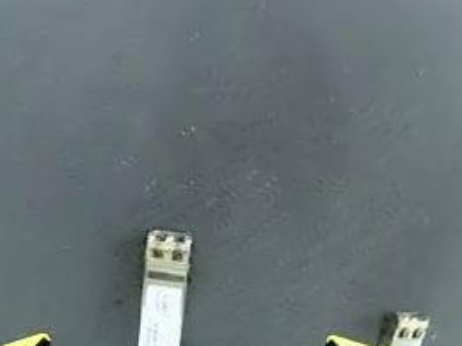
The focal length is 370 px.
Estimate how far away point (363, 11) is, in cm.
12.7
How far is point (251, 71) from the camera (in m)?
0.129
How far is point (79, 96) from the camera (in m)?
0.132
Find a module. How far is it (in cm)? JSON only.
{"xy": [160, 336], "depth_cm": 12.2}
